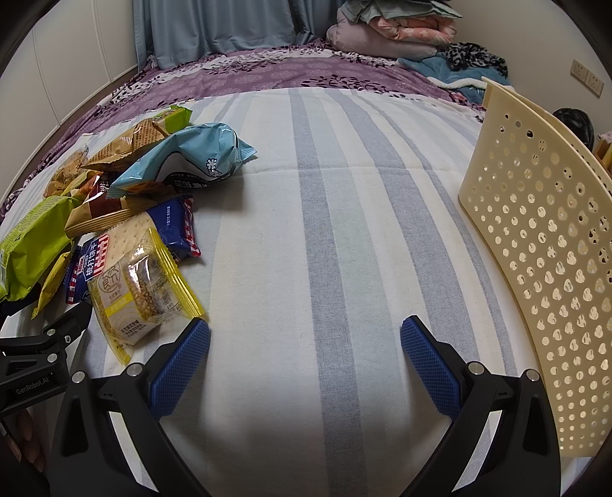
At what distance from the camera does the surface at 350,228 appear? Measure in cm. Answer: That's 14.4 centimeters.
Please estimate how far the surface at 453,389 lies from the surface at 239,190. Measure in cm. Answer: Roughly 17.3 centimeters in a straight line.
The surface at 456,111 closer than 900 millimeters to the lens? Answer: yes
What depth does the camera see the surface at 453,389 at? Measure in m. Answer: Somewhere near 0.056 meters.
